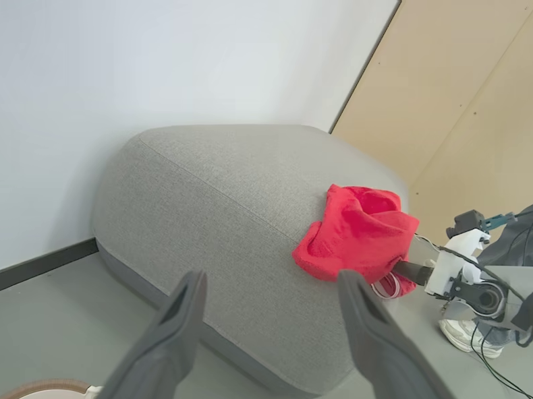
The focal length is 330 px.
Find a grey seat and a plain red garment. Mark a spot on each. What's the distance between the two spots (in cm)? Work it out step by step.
Grey seat: pixel (211, 199), depth ≈ 52.4 cm
Plain red garment: pixel (361, 238), depth ≈ 50.9 cm
Difference in the image plane ≈ 24.0 cm
Depth difference = 52.4 − 50.9 = 1.5 cm
Distance = √(difference in the image plane² + depth difference²) = √(24.0² + 1.5²) = 24.0 cm
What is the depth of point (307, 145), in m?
0.84
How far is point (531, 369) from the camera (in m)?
1.16
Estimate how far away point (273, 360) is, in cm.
53.1
